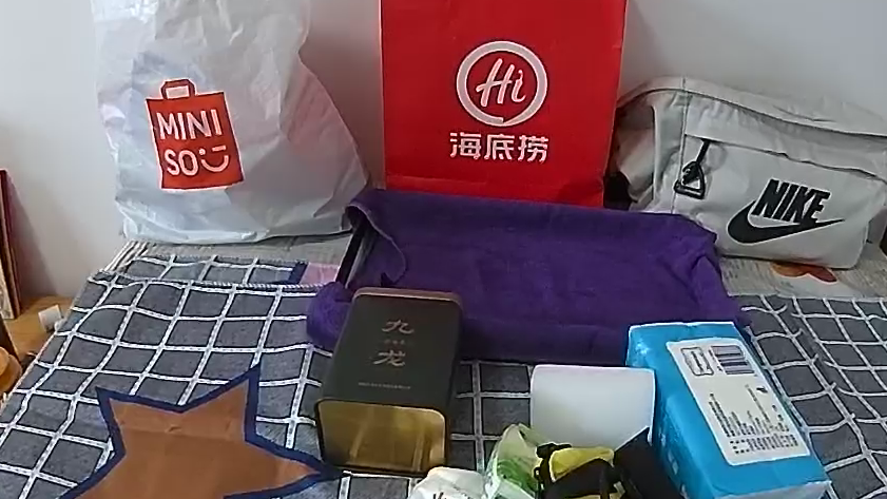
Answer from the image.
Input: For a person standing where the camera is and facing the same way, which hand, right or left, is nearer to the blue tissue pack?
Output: right
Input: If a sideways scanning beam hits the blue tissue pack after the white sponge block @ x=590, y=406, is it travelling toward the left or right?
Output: right
